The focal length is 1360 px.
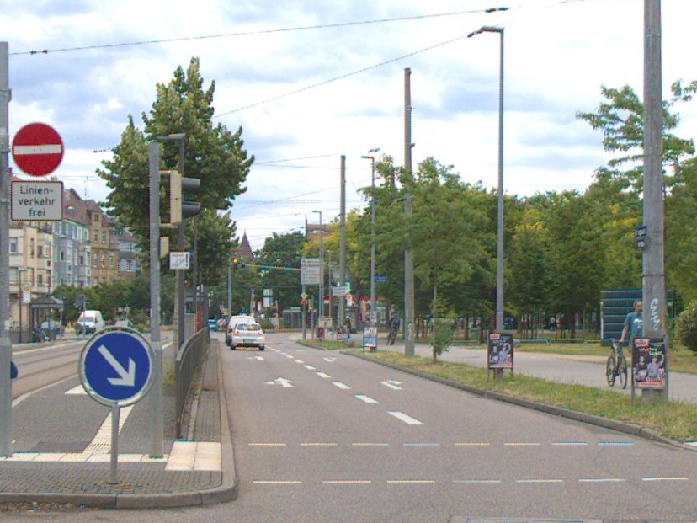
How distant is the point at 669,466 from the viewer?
49.2 ft

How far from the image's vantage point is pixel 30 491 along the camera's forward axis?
449 inches

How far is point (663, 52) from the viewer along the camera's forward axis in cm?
2480

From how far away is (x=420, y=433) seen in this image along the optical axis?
1918 centimetres

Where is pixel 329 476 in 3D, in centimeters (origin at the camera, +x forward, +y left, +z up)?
(1404, 20, -212)

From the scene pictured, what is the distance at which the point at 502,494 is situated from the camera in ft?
41.0

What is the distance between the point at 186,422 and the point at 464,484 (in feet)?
22.1

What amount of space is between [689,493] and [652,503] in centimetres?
63

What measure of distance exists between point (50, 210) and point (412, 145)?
4037 cm

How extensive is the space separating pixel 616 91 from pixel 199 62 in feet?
60.9

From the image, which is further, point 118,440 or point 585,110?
point 585,110

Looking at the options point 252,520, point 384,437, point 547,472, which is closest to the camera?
point 252,520

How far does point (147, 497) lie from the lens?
37.6 feet

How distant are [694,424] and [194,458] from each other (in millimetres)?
7834

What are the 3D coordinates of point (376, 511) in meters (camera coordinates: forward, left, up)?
(11.30, -0.23, -1.99)

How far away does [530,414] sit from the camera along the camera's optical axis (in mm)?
23390

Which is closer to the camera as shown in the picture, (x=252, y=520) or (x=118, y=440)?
(x=252, y=520)

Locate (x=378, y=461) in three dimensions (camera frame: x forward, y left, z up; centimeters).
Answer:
(1549, -35, -219)

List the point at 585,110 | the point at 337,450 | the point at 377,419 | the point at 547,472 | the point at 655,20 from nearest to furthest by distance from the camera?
the point at 547,472
the point at 337,450
the point at 377,419
the point at 655,20
the point at 585,110

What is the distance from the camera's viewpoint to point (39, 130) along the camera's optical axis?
15601 millimetres

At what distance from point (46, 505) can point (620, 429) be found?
11358 mm

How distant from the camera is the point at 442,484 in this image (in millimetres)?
13307

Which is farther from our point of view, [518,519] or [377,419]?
[377,419]
